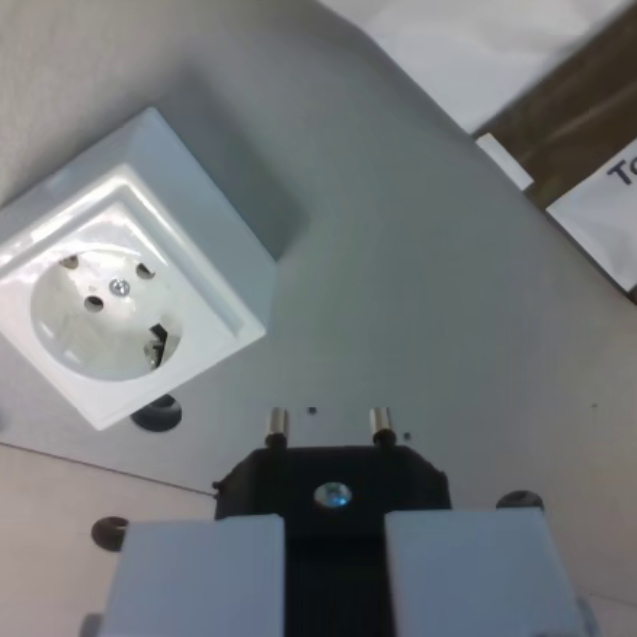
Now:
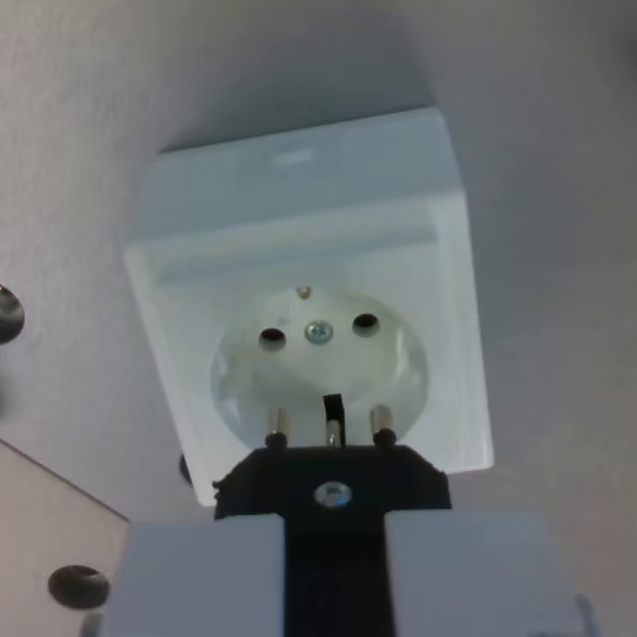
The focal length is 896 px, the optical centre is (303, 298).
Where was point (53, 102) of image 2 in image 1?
out of view
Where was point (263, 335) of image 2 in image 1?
[88, 302]
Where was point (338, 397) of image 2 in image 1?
[159, 327]
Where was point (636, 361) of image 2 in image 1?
[396, 219]
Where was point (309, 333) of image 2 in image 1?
[113, 289]
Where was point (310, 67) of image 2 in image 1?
[57, 115]
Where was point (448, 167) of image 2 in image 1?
[126, 149]
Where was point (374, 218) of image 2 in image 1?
[81, 201]
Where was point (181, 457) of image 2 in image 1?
[128, 413]
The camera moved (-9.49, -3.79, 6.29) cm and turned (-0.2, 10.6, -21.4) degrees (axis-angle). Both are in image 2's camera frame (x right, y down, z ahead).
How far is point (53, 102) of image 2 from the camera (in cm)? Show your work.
Same point in image 1: out of view, so can't triangulate
Depth ~ 19.0 cm
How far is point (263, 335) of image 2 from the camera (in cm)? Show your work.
Same point in image 1: (88, 302)
Lens distortion: small
With the camera's turn undone = (88, 302) rotated by (0.2, -10.6, 21.4) degrees = (-78, 183)
Shift in x = -78 - 263 = -341 px
Pixels from centre = -78 - 303 = -381 px
Depth = (focal length * move right - pixels from centre * move ahead) / shift = (896 * (-9.49) - (-381) * 6.29) / (-341) = (-8503.04 - (-2396.49)) / (-341) = -6106.55 / (-341) = 17.9 cm
